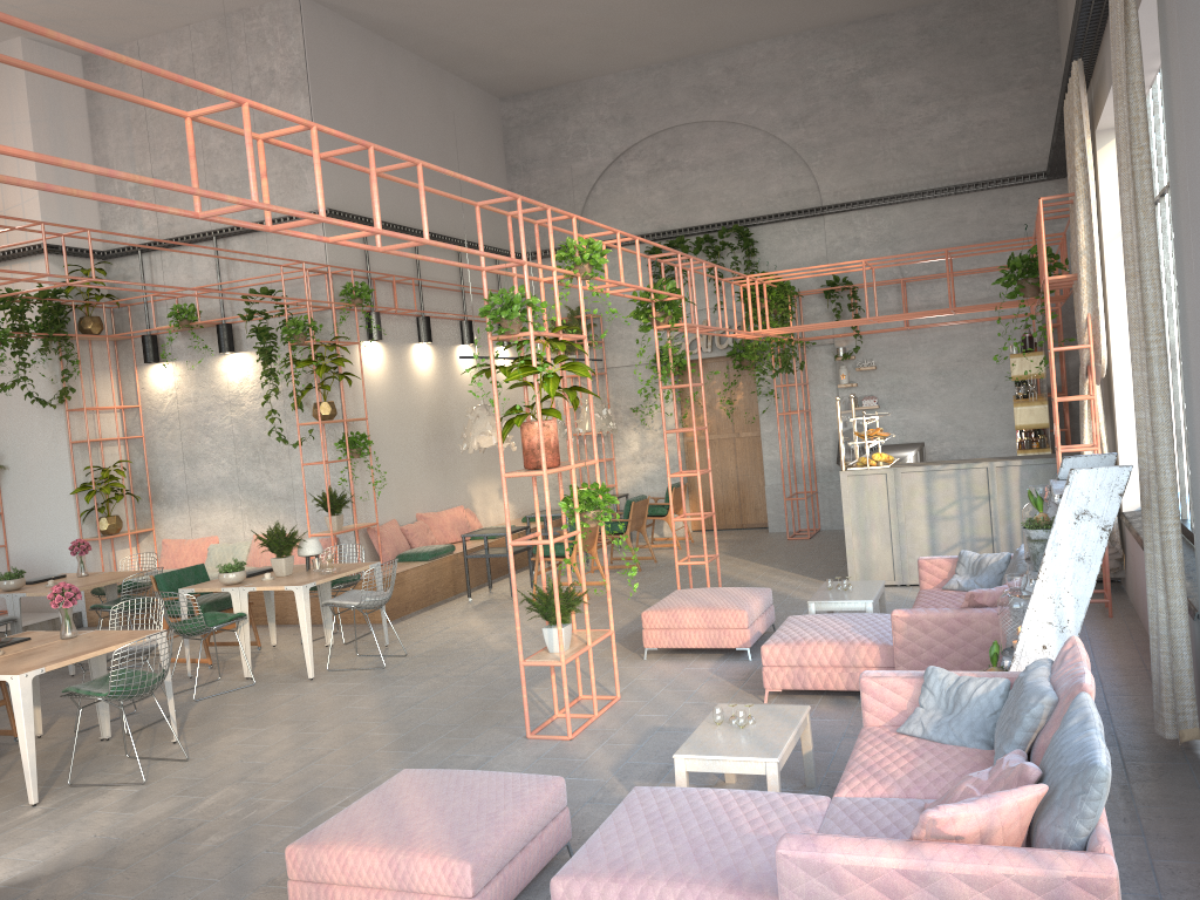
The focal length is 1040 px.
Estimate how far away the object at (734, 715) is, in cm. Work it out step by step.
Endpoints: (714, 719), (755, 718)
True size ≈ 21.3 cm
Size in the image = √((755 - 714)² + (719 - 718)²) = 41 px
Distance from the camera = focal length · true size / size in the image = 1040 · 21.3 / 41 = 540.3 cm
